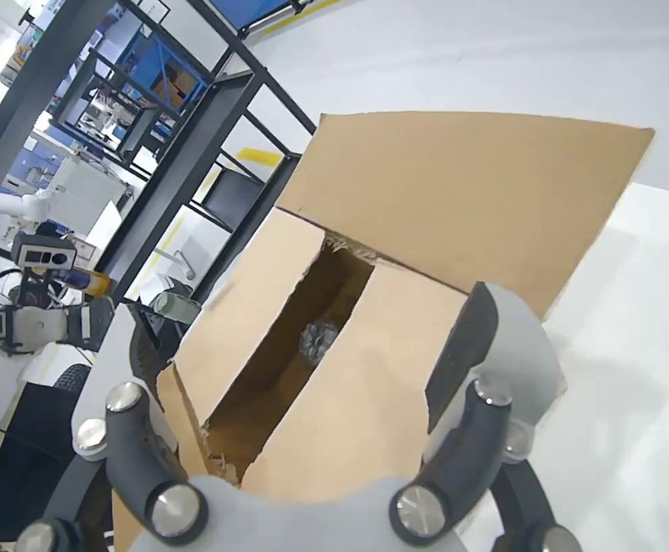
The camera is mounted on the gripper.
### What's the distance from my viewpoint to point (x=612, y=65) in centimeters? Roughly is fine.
97

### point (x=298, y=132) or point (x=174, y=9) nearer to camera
point (x=298, y=132)

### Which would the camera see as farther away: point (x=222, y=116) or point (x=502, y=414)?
point (x=222, y=116)

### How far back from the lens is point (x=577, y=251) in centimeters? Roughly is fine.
17

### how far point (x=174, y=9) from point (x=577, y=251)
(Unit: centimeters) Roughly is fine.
460

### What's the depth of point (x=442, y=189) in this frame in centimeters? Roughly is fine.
23

